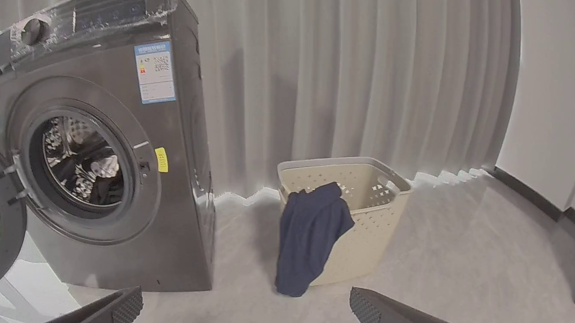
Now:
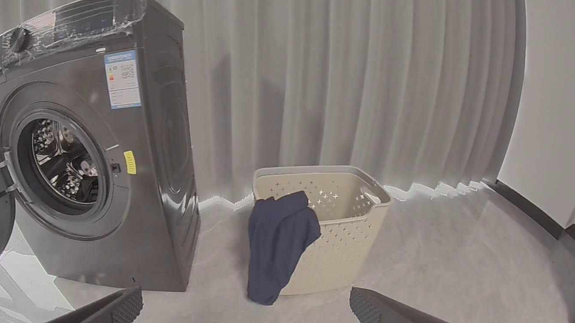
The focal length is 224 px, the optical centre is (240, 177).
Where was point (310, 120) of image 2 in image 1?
[321, 113]
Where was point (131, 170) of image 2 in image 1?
[163, 168]
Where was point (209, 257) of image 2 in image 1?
[230, 254]
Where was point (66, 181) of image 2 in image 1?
[75, 184]
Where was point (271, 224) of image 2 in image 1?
[307, 215]
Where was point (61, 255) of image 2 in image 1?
[78, 261]
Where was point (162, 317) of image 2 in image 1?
[191, 318]
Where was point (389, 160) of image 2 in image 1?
[396, 151]
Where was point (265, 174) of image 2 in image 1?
[287, 168]
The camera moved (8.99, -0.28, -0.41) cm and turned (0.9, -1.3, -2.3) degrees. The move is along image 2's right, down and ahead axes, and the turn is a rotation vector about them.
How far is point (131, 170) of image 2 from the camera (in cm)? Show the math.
Same point in image 1: (163, 168)
Lens distortion: too large to triangulate
Depth ≈ 47.7 cm
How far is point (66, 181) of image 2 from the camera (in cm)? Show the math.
Same point in image 1: (75, 184)
Lens distortion: too large to triangulate
Depth ≈ 76.4 cm
